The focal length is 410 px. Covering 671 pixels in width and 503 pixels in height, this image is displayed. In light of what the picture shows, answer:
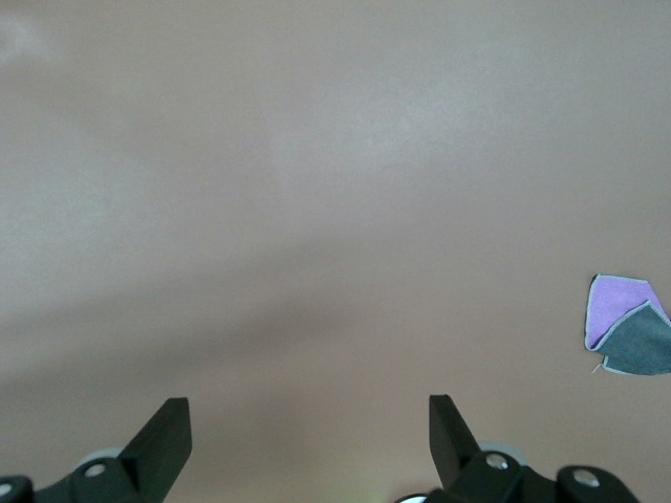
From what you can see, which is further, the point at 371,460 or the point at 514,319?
the point at 371,460

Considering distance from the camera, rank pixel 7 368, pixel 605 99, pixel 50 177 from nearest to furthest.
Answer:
pixel 605 99
pixel 50 177
pixel 7 368

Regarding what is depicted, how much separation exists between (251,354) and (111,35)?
0.526 m

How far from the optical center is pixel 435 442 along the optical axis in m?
0.137

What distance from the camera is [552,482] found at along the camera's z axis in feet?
0.335

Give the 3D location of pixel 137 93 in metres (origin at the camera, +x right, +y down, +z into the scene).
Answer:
(-0.297, -0.237, 0.598)

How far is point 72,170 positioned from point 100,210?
0.235ft

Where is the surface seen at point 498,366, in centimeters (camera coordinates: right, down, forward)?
(26.4, 18.6, 66.4)

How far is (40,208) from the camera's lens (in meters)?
0.631

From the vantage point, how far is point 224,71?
1.936ft

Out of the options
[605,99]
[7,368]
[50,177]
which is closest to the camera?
[605,99]

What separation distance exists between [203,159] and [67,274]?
29.4cm

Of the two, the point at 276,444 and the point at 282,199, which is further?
the point at 276,444

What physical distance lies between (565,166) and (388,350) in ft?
1.290

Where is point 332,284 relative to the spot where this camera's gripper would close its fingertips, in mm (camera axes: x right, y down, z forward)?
(3, -10, 481)

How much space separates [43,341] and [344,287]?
511 mm

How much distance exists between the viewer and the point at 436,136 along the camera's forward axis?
1.970ft

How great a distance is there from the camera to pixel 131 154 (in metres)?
0.614

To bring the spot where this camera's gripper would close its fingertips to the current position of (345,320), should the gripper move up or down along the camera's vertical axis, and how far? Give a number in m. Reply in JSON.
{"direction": "down", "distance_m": 0.048}

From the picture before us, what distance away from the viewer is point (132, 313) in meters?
0.660

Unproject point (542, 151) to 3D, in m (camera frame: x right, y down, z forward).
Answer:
(0.305, -0.152, 0.601)

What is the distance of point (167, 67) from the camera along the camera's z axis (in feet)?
1.937

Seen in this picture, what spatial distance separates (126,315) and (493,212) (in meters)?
0.609

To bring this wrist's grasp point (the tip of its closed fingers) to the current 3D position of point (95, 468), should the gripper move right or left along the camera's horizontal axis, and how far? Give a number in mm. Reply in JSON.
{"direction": "left", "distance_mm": 52}

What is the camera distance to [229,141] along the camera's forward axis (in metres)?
0.608

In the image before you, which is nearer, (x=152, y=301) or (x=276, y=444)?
(x=152, y=301)

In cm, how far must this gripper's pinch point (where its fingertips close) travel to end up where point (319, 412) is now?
56.2
